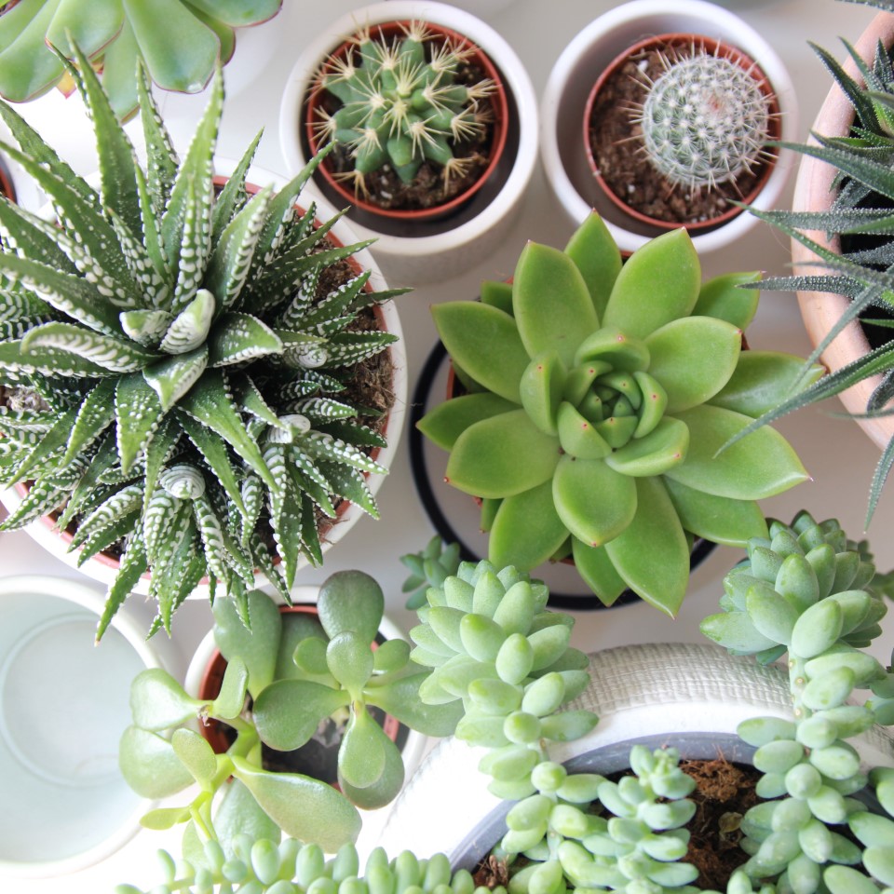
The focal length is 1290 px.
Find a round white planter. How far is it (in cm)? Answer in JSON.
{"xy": [297, 599], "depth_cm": 38.6}
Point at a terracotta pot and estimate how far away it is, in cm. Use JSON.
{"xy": [495, 126], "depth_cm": 38.0}
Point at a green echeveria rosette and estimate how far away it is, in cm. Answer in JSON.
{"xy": [612, 412], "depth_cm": 34.2}
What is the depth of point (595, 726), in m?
0.29
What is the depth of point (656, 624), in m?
0.41
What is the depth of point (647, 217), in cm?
38.0
